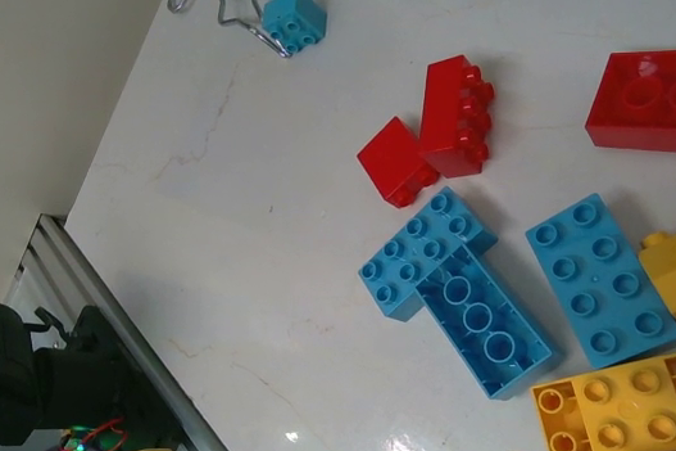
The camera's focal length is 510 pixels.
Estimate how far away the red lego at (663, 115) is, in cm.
18.5
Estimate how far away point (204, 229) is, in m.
0.40
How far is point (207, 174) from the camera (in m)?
0.41
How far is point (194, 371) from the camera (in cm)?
37.0
